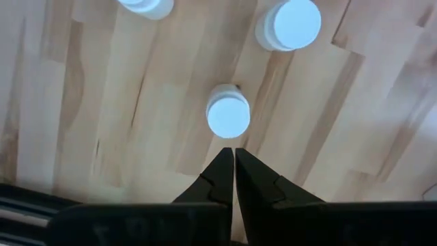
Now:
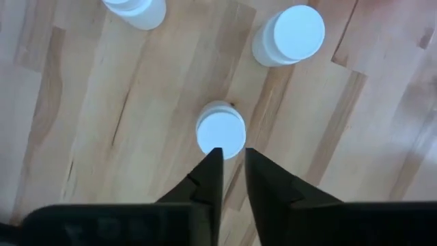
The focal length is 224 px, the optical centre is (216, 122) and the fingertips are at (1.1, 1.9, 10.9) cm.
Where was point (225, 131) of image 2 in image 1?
[231, 115]
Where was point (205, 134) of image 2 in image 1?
[214, 118]
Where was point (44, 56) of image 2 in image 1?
[66, 48]
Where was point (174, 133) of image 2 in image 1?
[187, 113]
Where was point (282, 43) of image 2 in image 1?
[281, 34]
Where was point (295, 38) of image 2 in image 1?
[294, 29]
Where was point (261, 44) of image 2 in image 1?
[263, 32]
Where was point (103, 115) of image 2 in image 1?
[122, 99]
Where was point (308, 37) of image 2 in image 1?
[306, 27]
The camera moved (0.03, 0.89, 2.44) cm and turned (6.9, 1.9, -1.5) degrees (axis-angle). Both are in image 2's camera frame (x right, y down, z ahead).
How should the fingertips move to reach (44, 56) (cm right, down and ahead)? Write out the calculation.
Match in image 1: (66, 48)
Lens distortion: small
With the camera's turn undone = (66, 48) rotated by (-6.9, -1.9, 1.5) degrees = (62, 72)
Disparity in x = 62 - 44 = 18 px
Pixels from centre = 62 - 216 = -154 px
Depth = (focal length * move right - pixels from centre * move ahead) / disparity = (224 * 0.03 - (-154) * 2.44) / 18 = (6.72 - (-375.76)) / 18 = 382.48 / 18 = 21.2 cm
Right of the camera: about -16.5 cm
Down from the camera: about -6.4 cm
From the fingertips = (right, down, depth) - fingertips = (-16.5, -6.4, 21.2) - (1.1, 1.9, 10.9) = (-17.6, -8.3, 10.3) cm
Would the fingertips close on that exact spot? no
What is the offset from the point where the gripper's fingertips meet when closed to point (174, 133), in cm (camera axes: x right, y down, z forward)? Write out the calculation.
Match in image 1: (187, 113)
Lens distortion: small
With the camera's turn undone = (187, 113) rotated by (-6.9, -1.9, 1.5) degrees = (179, 139)
Disparity in y = 139 - 133 = 6 px, too small to triangulate
Estimated depth: about 22.8 cm
Right of the camera = (x - centre x) * depth / focal length = (174 - 216) * 22.8 / 224 = -4.3 cm
Down from the camera = (y - centre y) * depth / focal length = (133 - 122) * 22.8 / 224 = 1.1 cm
From the fingertips = (right, down, depth) - fingertips = (-4.3, 1.1, 22.8) - (1.1, 1.9, 10.9) = (-5.4, -0.8, 11.9) cm
Would the fingertips close on that exact spot? no
